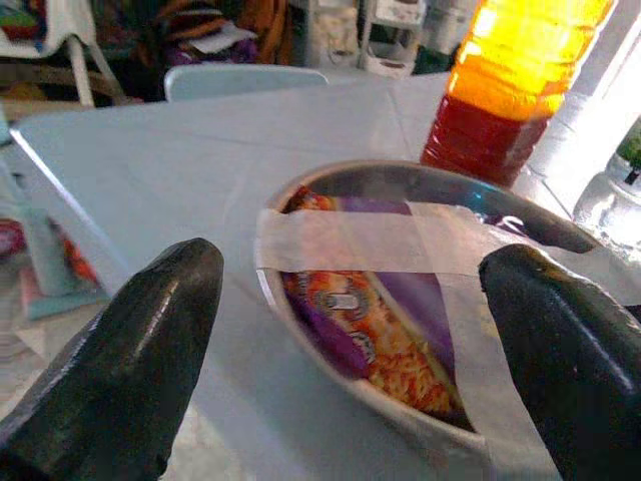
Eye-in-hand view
Depth of the spot at pixel <326, 266> from the viewer? -> 6.0 inches or so.
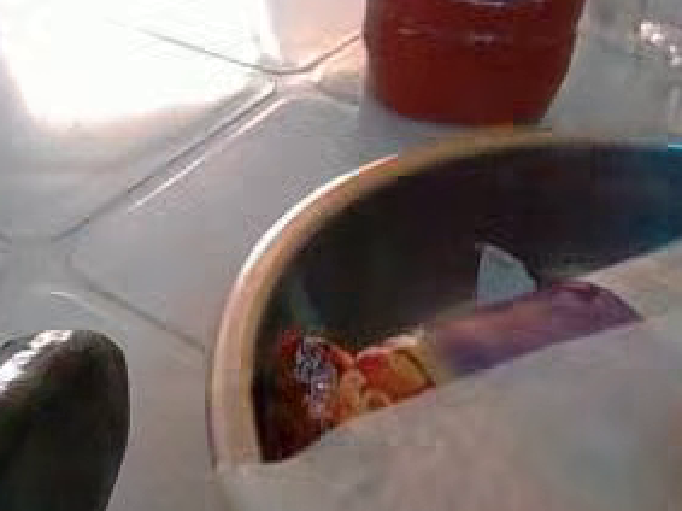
Depth of the spot at pixel <533, 357> from the viewer? -> 5.1 inches or so.
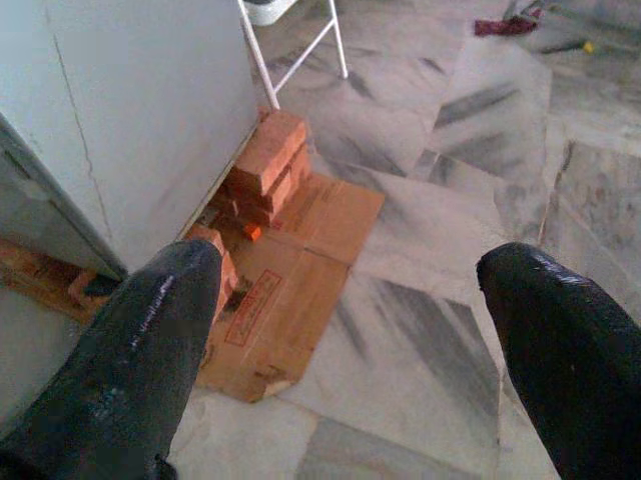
Depth of the spot at pixel <553, 381> from the viewer? -> 2.9 inches or so.
